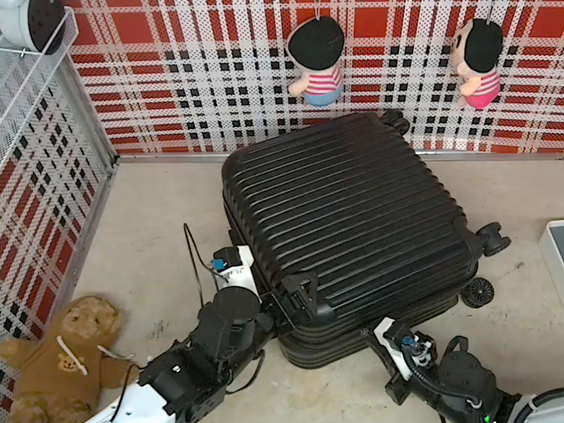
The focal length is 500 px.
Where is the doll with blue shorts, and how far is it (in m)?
(314, 43), 0.939 m
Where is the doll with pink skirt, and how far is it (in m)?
(479, 45), 0.976 m
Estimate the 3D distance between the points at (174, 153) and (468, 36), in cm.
76.0
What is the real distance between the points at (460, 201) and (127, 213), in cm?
73.4
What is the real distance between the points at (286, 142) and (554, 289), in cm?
60.3
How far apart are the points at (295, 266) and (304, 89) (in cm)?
39.4
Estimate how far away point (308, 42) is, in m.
0.943
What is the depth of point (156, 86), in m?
1.128
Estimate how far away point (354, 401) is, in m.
0.866
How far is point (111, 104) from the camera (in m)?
1.158
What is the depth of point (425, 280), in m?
0.790
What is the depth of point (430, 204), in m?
0.858
